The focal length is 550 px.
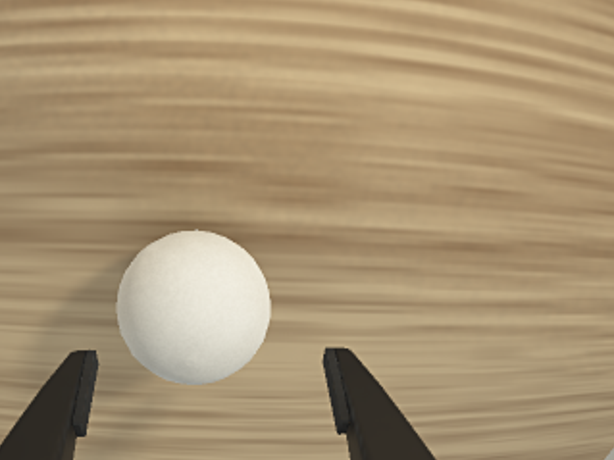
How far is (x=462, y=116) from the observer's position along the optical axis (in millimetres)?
152

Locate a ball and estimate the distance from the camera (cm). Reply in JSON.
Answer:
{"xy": [193, 306], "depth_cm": 12.8}

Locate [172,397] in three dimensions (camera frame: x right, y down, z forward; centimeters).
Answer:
(-5.1, 6.4, 19.9)

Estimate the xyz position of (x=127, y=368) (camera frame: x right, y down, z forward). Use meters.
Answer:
(-0.065, 0.051, 0.189)

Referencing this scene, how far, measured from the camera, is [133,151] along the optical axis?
144 mm

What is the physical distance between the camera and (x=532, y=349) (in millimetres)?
210

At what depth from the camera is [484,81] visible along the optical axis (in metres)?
0.147

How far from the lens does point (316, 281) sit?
177 mm

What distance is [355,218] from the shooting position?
16.6 cm

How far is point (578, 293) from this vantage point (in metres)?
0.196

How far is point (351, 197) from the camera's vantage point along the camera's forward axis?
16.2 cm
